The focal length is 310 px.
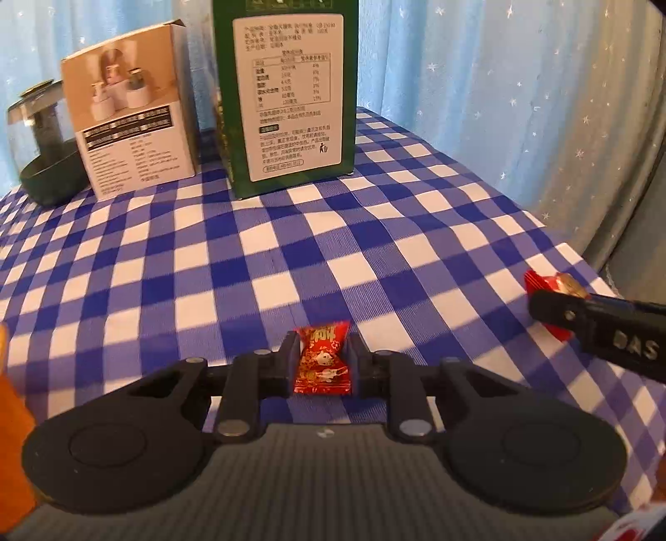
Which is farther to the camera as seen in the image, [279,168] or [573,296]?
[279,168]

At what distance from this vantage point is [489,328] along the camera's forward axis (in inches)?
7.31

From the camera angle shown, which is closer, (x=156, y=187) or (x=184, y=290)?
(x=184, y=290)

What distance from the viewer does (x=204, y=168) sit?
0.332m

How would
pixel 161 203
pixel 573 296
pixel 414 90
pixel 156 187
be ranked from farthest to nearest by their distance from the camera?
1. pixel 414 90
2. pixel 156 187
3. pixel 161 203
4. pixel 573 296

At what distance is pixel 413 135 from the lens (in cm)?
41.6

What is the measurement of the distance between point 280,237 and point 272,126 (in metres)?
0.099

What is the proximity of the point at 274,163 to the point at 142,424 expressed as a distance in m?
0.253

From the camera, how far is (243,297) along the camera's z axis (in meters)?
0.201

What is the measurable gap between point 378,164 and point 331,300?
0.202 m

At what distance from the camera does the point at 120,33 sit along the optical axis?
1.235 ft

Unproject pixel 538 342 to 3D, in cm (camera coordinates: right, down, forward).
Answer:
(15.0, 5.5, 17.5)

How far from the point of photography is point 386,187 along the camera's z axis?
0.297m

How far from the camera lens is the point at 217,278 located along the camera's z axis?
211mm

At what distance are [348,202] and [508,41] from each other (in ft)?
1.840

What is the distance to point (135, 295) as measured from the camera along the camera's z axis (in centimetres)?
19.7

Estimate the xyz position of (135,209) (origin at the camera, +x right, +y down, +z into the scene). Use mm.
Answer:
(-193, -55, 272)

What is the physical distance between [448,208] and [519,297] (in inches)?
4.38

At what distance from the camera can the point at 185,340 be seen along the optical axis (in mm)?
176

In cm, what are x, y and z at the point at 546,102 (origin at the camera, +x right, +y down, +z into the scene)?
(55.1, -40.0, 54.5)

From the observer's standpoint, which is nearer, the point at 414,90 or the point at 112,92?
the point at 112,92

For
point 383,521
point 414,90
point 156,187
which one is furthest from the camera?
point 414,90

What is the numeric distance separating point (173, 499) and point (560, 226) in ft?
3.818
